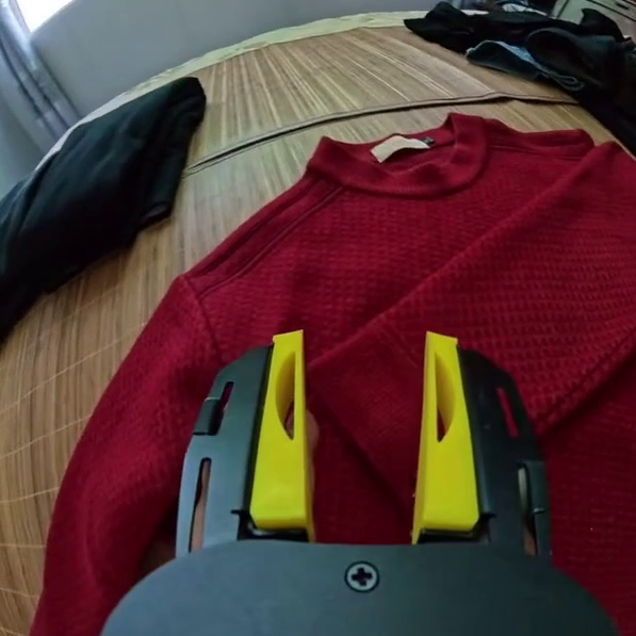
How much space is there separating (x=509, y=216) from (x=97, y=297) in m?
0.41

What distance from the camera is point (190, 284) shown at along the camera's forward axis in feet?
0.76

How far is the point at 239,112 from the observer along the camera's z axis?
417 mm

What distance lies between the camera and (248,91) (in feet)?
1.54

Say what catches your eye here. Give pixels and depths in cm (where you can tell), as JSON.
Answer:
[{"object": "red sweater", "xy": [508, 271], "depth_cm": 18.5}, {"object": "bamboo mat", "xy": [28, 420]}, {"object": "folded black garment", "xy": [82, 195]}]

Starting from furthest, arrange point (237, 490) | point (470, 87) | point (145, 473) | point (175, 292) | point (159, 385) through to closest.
point (470, 87) > point (175, 292) > point (159, 385) > point (145, 473) > point (237, 490)

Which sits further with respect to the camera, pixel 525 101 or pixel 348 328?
pixel 525 101

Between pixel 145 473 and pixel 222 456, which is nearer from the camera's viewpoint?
pixel 222 456

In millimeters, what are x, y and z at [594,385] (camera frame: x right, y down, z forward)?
(178, 41, 137)

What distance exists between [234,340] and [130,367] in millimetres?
101

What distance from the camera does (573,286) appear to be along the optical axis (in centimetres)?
17.0

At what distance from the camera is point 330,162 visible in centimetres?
26.2

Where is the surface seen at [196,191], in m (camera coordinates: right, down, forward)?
(-0.144, -0.147, 0.325)

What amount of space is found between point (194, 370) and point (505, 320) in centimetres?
19.9

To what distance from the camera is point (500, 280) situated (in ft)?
0.60

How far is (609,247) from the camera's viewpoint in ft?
0.58

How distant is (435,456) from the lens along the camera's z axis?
68 mm

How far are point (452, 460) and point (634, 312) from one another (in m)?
0.23
